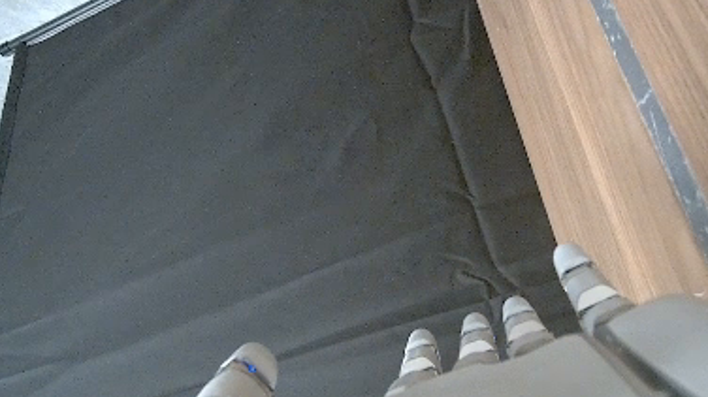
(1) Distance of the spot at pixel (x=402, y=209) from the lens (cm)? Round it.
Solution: 53
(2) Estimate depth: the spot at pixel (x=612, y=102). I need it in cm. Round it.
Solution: 25
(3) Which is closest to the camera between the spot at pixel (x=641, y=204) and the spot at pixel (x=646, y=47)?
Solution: spot at pixel (x=646, y=47)
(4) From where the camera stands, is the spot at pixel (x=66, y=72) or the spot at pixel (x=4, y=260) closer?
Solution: spot at pixel (x=4, y=260)
